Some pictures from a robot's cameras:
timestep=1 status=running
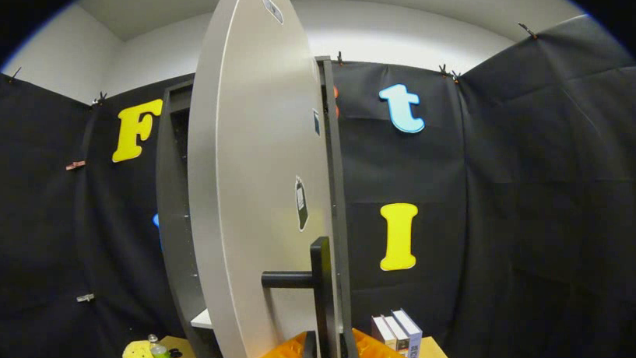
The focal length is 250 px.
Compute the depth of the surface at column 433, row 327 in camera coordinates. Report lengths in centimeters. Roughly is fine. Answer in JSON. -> {"answer_cm": 85}
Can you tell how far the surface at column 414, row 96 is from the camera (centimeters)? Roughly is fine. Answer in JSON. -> {"answer_cm": 99}
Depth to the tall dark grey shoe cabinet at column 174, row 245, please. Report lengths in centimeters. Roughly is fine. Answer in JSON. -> {"answer_cm": 45}
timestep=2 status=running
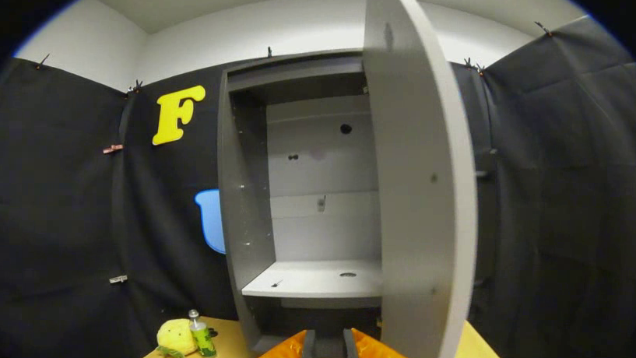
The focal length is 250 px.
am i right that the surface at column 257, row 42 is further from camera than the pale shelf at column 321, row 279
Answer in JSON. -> {"answer": true}
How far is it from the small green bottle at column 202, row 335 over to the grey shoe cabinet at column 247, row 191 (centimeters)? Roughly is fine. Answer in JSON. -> {"answer_cm": 48}
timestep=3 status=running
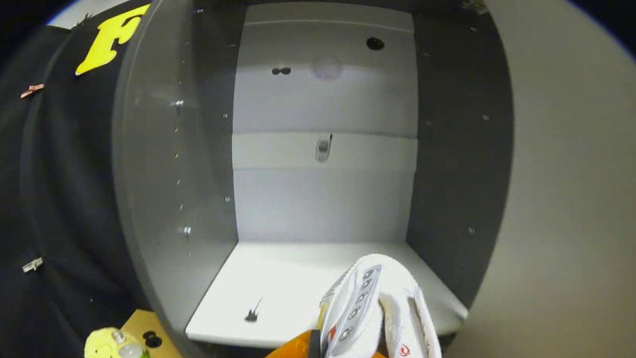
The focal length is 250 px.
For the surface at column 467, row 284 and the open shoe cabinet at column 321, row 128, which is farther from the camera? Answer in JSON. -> {"answer": "open shoe cabinet at column 321, row 128"}
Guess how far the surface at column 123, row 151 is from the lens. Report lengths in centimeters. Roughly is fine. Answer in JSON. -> {"answer_cm": 15}
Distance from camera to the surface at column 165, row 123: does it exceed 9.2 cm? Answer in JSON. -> {"answer": true}
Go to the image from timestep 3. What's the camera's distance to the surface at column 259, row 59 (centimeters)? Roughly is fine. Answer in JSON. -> {"answer_cm": 42}
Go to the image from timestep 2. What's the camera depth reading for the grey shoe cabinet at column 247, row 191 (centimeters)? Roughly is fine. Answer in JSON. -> {"answer_cm": 62}
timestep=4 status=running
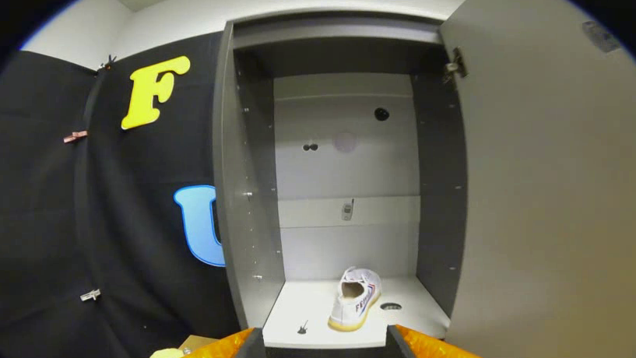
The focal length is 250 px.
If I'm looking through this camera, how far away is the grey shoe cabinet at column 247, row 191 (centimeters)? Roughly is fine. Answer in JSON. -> {"answer_cm": 40}
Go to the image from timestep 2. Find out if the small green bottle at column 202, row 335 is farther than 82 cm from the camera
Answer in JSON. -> {"answer": false}
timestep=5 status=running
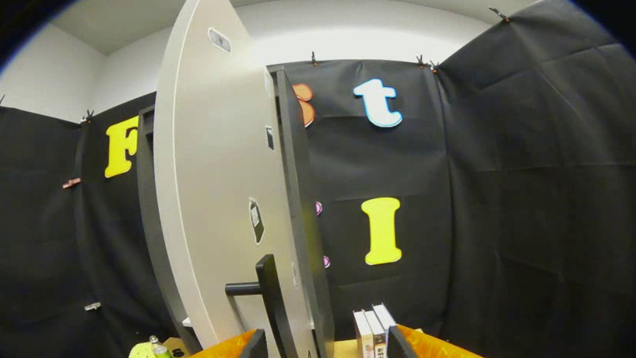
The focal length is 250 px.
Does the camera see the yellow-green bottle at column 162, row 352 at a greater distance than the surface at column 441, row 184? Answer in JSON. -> {"answer": false}
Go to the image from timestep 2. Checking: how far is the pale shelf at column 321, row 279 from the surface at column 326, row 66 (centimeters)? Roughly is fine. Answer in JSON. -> {"answer_cm": 56}
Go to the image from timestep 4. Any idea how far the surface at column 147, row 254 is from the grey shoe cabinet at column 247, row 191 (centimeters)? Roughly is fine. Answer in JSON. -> {"answer_cm": 52}
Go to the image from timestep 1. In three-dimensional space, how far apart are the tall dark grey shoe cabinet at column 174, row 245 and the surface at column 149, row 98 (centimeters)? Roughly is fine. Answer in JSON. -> {"answer_cm": 81}
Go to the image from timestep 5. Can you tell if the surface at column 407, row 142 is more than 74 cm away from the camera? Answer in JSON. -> {"answer": true}
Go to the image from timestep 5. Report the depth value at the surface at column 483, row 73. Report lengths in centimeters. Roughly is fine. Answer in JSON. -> {"answer_cm": 73}
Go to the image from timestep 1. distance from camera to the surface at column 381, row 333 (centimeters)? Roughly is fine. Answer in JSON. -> {"answer_cm": 46}
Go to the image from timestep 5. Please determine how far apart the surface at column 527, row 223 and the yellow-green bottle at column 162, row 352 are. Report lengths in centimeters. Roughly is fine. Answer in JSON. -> {"answer_cm": 125}
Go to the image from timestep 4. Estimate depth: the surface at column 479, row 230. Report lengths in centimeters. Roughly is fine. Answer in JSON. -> {"answer_cm": 28}
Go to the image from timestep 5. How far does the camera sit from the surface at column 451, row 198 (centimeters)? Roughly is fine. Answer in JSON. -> {"answer_cm": 95}
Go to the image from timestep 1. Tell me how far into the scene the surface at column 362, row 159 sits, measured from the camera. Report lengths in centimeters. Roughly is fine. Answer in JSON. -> {"answer_cm": 96}
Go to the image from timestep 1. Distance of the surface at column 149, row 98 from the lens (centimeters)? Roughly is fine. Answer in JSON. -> {"answer_cm": 86}
